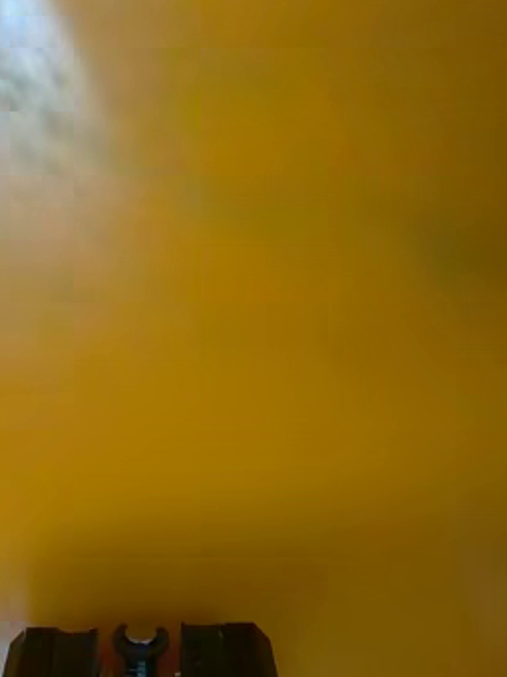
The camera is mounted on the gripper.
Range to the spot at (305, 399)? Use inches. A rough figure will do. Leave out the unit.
4
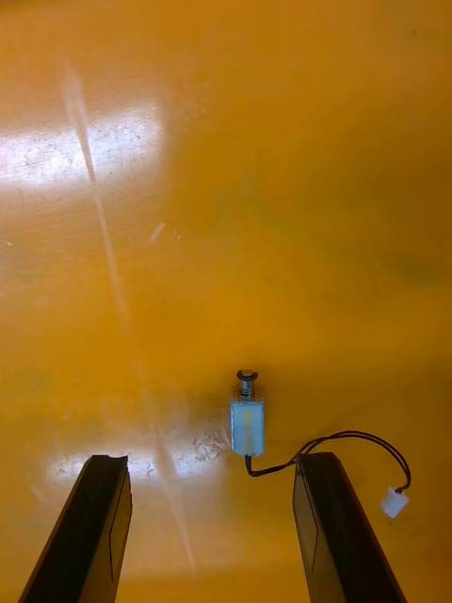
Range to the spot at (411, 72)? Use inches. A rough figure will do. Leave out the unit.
4
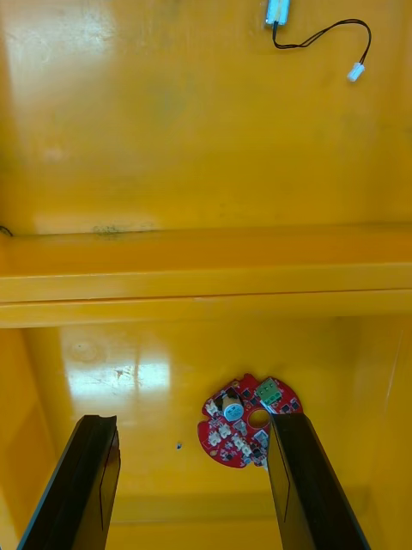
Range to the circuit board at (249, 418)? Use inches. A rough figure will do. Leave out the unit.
11
